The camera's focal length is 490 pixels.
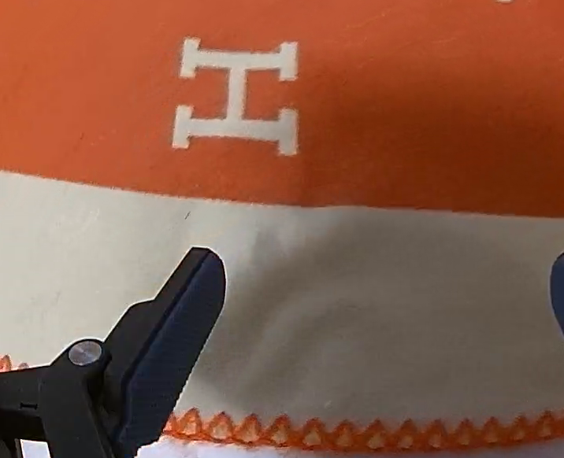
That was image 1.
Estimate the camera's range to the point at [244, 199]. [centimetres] The point at [244, 199] sits about 16.5 cm away.
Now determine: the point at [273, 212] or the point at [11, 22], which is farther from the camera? The point at [11, 22], I'd say.
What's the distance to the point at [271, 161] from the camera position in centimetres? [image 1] It's 16.7 cm away.
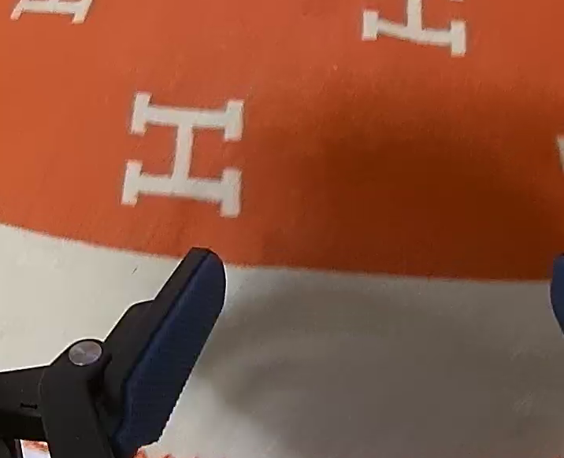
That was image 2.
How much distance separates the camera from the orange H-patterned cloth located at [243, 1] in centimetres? Somewhere near 19.7 cm.
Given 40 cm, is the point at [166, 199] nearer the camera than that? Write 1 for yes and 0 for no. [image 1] 1
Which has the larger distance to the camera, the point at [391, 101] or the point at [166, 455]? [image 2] The more distant is the point at [391, 101].
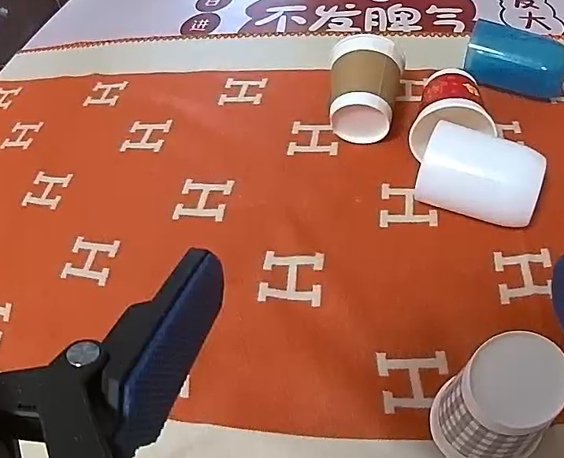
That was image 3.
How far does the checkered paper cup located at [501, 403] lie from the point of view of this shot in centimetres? 20.6 cm.
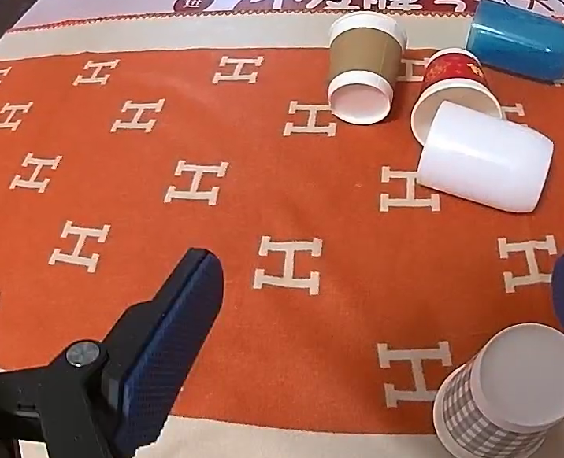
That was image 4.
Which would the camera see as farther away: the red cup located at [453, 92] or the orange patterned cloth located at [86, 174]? I think the orange patterned cloth.
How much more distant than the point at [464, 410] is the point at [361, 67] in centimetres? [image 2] Roughly 3.3 cm.
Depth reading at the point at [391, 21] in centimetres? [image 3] Estimated at 55.7 cm.
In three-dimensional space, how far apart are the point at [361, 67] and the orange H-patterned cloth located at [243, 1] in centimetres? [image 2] ~6.2 cm
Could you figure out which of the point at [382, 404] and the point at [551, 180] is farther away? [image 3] The point at [551, 180], I'd say.
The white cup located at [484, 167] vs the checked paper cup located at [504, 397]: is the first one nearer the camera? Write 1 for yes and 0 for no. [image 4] 0
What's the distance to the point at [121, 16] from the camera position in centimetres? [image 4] Roughly 57.5 cm from the viewpoint.
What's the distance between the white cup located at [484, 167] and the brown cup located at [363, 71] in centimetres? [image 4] Close to 12.9 cm.
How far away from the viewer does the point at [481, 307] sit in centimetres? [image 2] Somewhere near 16.1 cm.
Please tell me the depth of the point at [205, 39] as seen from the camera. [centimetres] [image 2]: Depth: 19.3 cm.
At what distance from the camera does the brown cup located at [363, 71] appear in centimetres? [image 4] Looks like 37.6 cm.
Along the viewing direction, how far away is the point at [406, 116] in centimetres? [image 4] It's 41.5 cm away.
